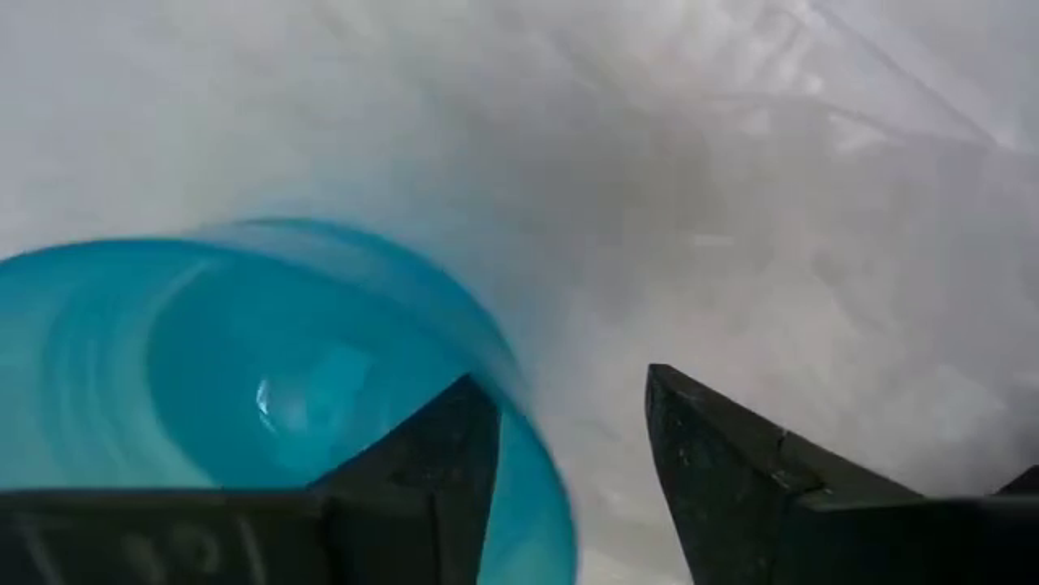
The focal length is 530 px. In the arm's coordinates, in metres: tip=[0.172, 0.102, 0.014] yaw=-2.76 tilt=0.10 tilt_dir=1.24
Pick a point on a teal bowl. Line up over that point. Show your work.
Teal bowl: pixel (244, 374)
Spot straight below the gripper: (571, 320)
Error right in the picture ≈ -0.088 m
Error up in the picture ≈ -0.018 m
Picture right, in the arm's axes = (cos(yaw), sin(yaw)) = (cos(-2.76), sin(-2.76)) = (-0.928, -0.372)
Picture up, in the arm's axes = (-sin(yaw), cos(yaw)) = (0.372, -0.928)
Move = error right · picture right + error up · picture up = -0.088 · (-0.928, -0.372) + (-0.018) · (0.372, -0.928) = (0.075, 0.049) m
Goal = tip + move = (0.172, 0.102) + (0.075, 0.049) = (0.247, 0.151) m
Distance to move = √(0.075² + 0.049²) = 0.090 m
Lined up already (within 0.02 m)? 0.090 ≥ 0.02, so no
